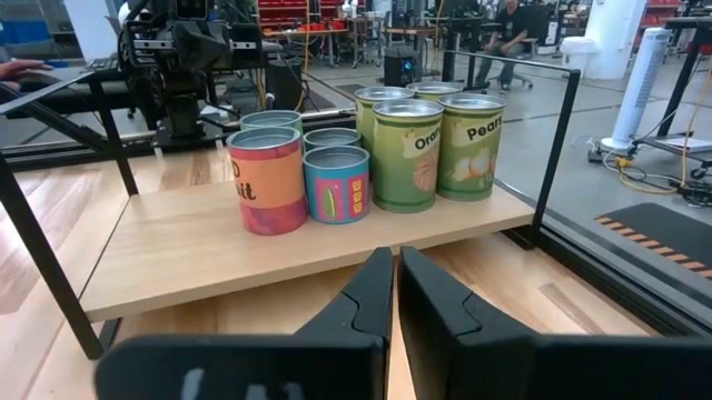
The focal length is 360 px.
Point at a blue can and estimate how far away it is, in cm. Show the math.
Location: (347, 166)
Opposite edges: (306, 185), (367, 184)
Size in the image = √((367 − 306)² + (185 − 184)²) = 61 px
True size ≈ 5.9 cm
Distance = focal length × true size ÷ size in the image = 360 × 5.9 ÷ 61 = 34.8 cm
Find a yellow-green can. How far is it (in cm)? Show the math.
Location: (473, 110)
Opposite edges: (441, 146), (498, 147)
Size in the image = √((498 − 441)² + (147 − 146)²) = 57 px
True size ≈ 5.7 cm
Distance = focal length × true size ÷ size in the image = 360 × 5.7 ÷ 57 = 36.0 cm
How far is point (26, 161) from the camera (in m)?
0.580
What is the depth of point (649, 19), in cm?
467.8
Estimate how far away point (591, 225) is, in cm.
210.9
